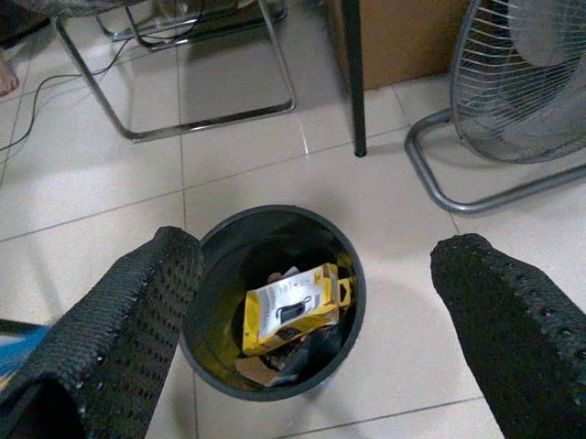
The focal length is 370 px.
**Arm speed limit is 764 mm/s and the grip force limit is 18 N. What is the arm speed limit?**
The arm speed limit is 764 mm/s.

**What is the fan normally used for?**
It is used to move air and keep people cool.

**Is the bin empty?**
No, there are things in it.

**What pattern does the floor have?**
It has a grid of pale tiles with thin dark joint lines.

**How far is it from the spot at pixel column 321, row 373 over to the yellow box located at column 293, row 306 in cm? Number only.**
17

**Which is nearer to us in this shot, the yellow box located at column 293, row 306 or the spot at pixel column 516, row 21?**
spot at pixel column 516, row 21

